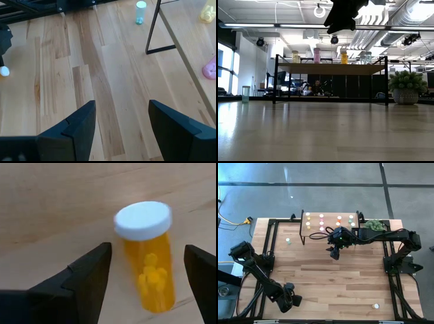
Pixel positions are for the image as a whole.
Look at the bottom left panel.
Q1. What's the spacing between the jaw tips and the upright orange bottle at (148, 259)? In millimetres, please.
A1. 4 millimetres

